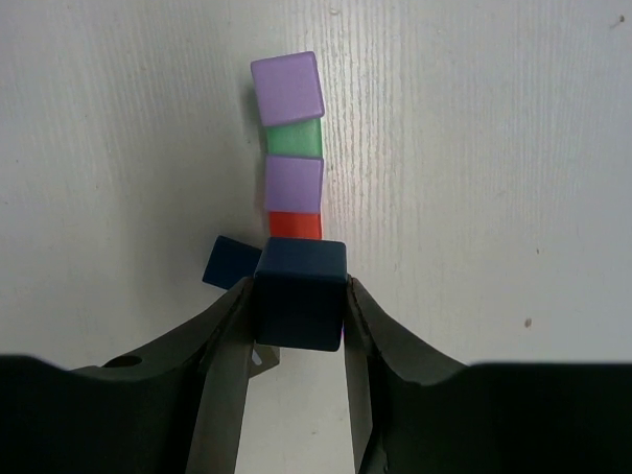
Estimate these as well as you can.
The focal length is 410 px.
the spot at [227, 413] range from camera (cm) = 9.9
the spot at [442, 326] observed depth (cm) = 29.5
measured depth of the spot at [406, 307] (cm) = 28.9
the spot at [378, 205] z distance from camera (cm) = 26.9
